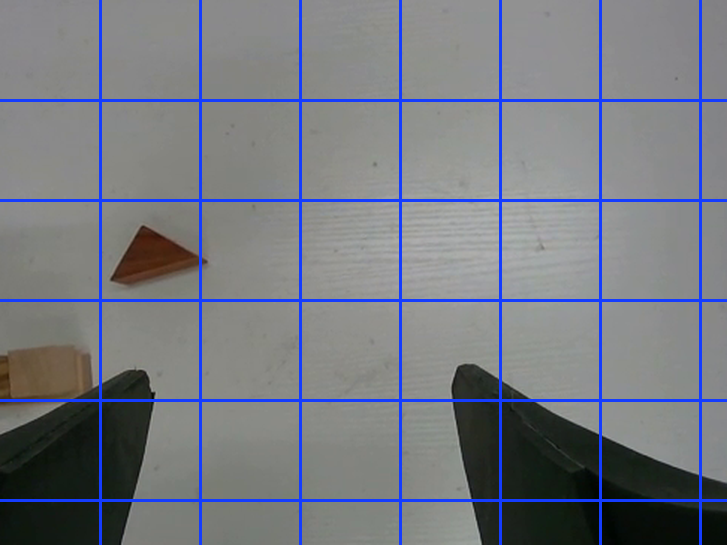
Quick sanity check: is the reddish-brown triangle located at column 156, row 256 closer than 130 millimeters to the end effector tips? No.
